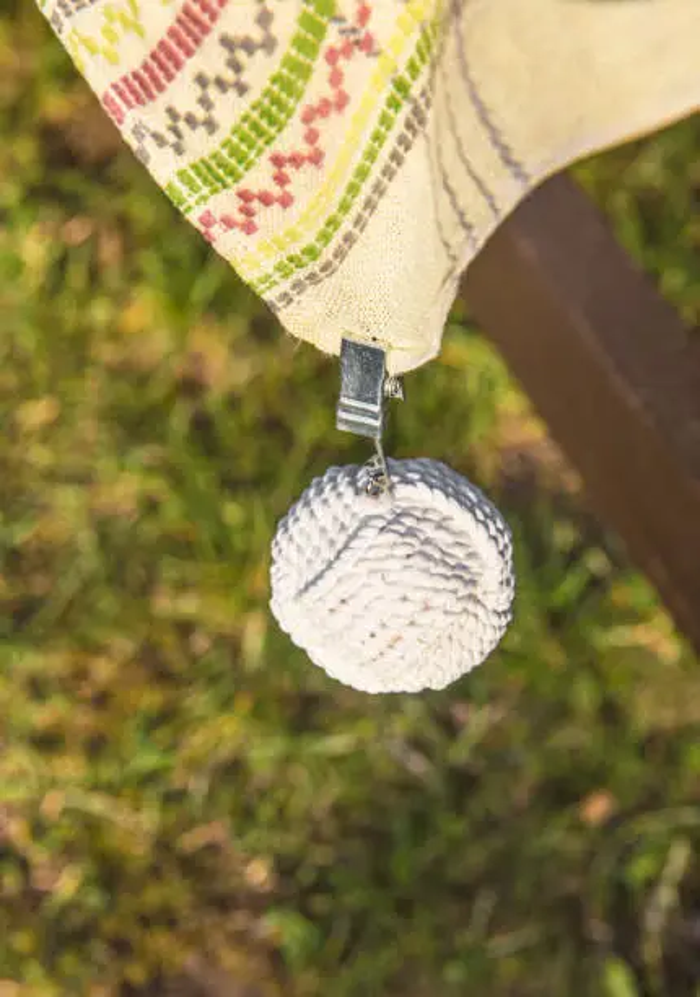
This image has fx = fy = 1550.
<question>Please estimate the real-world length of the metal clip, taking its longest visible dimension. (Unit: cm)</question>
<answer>4 cm</answer>
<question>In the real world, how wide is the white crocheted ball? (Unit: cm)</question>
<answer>6 cm</answer>
